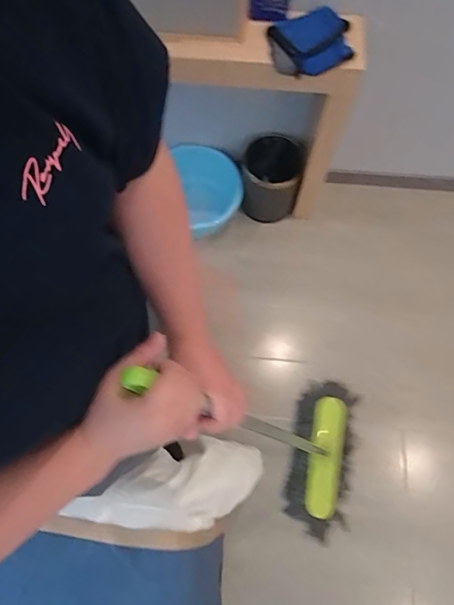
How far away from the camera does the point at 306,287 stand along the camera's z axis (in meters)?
1.569

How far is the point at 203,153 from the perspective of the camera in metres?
1.603

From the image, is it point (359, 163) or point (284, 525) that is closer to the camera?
point (284, 525)

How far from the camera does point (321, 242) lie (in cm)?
163.4

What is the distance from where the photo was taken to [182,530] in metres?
0.753

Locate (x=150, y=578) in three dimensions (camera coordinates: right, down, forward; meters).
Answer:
(-0.143, 0.519, 0.773)

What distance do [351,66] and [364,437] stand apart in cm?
110.8

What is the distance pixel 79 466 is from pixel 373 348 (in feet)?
4.108

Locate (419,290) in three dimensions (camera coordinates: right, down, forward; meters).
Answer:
(0.720, -0.043, 1.536)

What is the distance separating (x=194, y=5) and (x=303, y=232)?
0.876 meters

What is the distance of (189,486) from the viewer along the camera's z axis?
842 mm

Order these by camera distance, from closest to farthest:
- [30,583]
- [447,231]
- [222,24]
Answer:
[30,583] → [222,24] → [447,231]

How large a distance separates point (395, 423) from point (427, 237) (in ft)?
2.385

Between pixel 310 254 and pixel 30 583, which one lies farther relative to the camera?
pixel 310 254

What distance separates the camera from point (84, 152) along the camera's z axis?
1.278ft

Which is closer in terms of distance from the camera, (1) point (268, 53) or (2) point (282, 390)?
(1) point (268, 53)

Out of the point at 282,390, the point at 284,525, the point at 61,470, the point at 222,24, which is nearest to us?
the point at 61,470

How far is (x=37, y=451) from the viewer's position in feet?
1.271

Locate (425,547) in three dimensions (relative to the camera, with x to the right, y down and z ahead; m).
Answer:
(0.609, 0.753, 1.264)

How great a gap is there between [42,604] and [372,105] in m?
1.721

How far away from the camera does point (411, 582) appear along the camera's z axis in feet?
4.061

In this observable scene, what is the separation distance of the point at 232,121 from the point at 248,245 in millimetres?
467

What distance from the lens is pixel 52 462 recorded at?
1.287 ft
